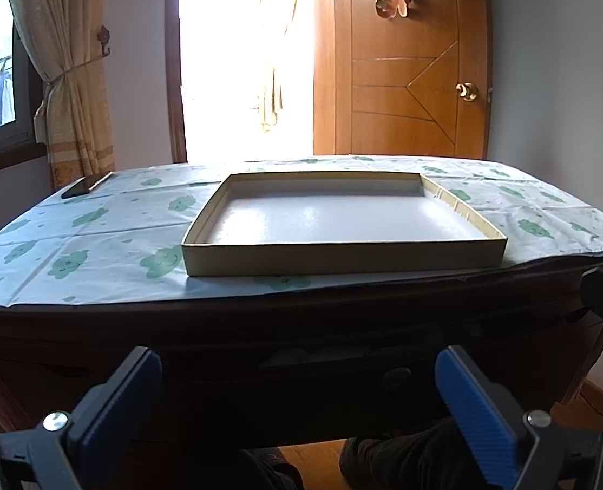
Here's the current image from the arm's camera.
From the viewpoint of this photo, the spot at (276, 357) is 26 cm away.
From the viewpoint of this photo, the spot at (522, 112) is 84 cm away.
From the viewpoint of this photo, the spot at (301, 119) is 307 cm away.
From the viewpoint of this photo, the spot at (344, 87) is 140 cm away.
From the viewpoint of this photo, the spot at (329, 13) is 134 cm away.
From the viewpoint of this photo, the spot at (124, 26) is 89 cm away.
